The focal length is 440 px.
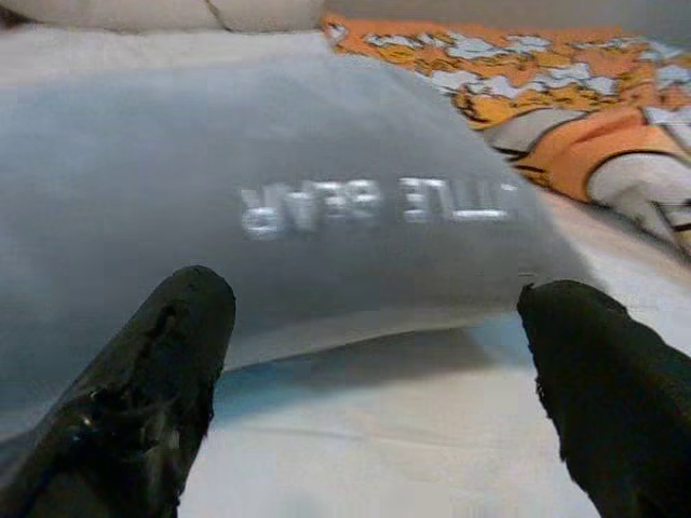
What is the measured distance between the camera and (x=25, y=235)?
0.153 meters

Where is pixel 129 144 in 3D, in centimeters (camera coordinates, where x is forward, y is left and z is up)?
(17.9, 8.8, 4.6)

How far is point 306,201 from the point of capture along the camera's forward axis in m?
0.180

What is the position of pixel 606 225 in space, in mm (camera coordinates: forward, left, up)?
(404, -242, 29)

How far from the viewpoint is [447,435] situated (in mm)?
238

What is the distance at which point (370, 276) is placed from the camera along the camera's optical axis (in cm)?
18.6

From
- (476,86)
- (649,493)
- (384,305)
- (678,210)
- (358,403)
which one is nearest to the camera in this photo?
(649,493)

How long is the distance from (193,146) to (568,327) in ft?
0.514

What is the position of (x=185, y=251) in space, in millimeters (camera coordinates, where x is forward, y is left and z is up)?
(162, 59, 1)

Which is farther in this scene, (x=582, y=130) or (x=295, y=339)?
(x=582, y=130)

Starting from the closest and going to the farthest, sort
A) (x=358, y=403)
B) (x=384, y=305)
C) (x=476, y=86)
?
(x=384, y=305), (x=358, y=403), (x=476, y=86)

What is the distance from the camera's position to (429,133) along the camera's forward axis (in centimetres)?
22.4

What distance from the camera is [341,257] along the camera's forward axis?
180 mm

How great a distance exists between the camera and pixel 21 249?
0.151 metres

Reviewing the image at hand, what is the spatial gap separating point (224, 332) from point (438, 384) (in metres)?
0.200

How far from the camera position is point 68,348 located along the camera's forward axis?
153 millimetres

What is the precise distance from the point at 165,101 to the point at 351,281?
0.386ft

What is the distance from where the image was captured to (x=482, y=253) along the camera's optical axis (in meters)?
0.204

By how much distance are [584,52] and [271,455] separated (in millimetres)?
1071

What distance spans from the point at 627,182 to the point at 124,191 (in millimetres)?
421

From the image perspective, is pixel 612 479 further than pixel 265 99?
No

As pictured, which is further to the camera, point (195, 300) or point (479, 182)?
point (479, 182)

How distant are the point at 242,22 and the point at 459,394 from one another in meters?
1.034
